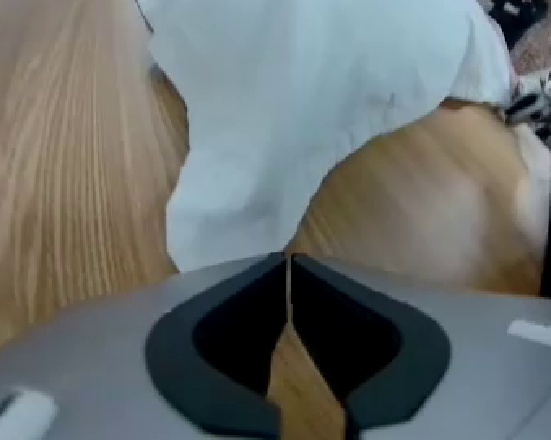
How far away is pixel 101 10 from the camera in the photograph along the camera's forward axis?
0.19m

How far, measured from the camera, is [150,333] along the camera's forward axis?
0.08m

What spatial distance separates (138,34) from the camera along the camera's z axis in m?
0.19

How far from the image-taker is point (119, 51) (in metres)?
0.17

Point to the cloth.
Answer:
(303,67)

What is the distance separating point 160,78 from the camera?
178mm

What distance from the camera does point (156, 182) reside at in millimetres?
148

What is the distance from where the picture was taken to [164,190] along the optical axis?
0.15m

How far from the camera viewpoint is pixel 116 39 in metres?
0.18

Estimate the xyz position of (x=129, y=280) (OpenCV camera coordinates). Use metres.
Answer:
(-0.077, 0.036, 0.127)
